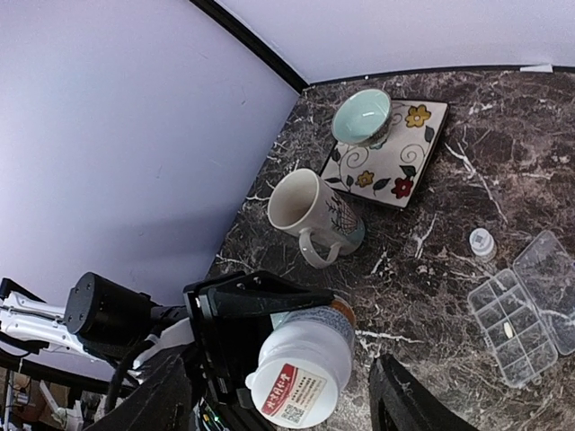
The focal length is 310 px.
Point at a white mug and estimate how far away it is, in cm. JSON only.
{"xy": [318, 215], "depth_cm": 39.4}
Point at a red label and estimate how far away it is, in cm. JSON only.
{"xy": [280, 391], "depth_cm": 12.1}
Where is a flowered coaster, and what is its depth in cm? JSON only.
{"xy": [382, 172], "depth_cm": 49.0}
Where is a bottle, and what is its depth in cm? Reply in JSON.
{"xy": [302, 374], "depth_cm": 12.0}
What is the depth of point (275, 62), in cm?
77.5
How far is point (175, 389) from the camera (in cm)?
8.2
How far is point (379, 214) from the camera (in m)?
0.47
